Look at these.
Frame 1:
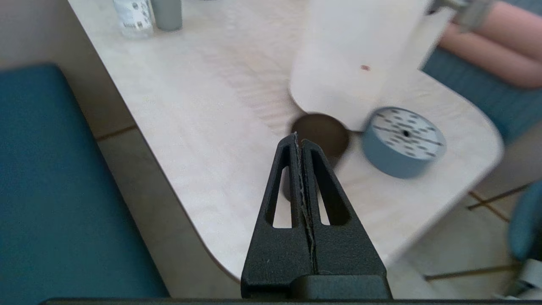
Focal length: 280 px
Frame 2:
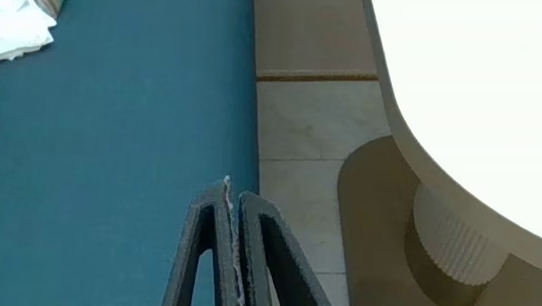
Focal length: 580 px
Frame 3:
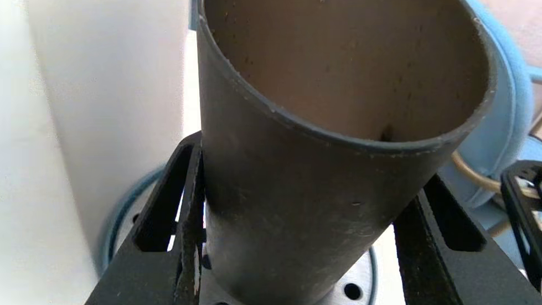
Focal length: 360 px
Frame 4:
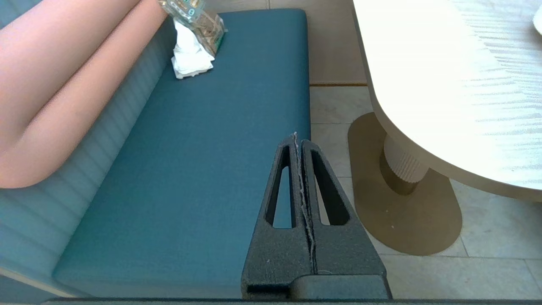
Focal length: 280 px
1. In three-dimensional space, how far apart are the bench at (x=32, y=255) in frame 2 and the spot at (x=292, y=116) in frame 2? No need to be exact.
106cm
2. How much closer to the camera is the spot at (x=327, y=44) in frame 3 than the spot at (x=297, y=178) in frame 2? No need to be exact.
135cm
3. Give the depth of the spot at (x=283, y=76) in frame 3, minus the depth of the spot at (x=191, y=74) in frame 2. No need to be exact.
-79cm
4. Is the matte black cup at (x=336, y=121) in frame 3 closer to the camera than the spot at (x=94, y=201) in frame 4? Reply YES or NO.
YES
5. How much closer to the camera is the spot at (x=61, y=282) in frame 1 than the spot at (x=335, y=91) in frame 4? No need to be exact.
108cm
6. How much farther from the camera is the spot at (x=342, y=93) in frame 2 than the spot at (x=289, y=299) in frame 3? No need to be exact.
158cm
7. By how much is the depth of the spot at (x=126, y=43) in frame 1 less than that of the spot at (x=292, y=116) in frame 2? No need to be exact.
101cm
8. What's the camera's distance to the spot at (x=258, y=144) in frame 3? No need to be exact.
7cm
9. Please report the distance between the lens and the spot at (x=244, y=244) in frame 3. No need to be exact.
11cm
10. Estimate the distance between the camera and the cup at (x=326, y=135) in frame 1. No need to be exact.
36cm
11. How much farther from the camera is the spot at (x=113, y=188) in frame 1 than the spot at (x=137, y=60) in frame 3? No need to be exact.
59cm
